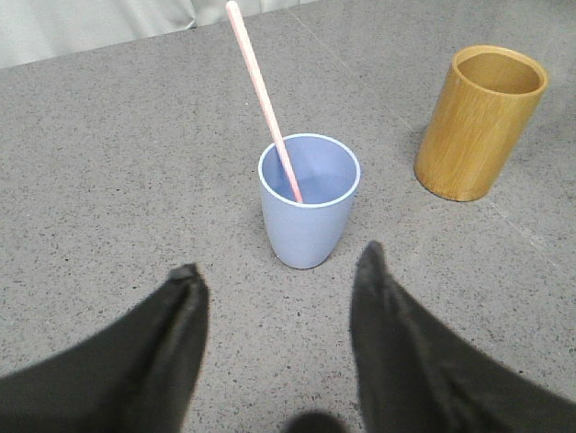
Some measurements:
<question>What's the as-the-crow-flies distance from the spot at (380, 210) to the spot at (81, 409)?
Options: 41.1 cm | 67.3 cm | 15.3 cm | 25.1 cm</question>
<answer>41.1 cm</answer>
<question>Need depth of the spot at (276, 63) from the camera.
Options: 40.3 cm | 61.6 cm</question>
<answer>61.6 cm</answer>
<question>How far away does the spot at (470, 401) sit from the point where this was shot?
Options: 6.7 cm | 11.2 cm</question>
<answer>6.7 cm</answer>
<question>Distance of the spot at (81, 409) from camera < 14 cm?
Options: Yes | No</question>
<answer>Yes</answer>
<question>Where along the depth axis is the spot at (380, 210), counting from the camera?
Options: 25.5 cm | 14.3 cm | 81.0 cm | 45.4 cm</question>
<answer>45.4 cm</answer>
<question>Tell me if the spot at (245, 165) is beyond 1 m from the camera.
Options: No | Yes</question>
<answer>No</answer>
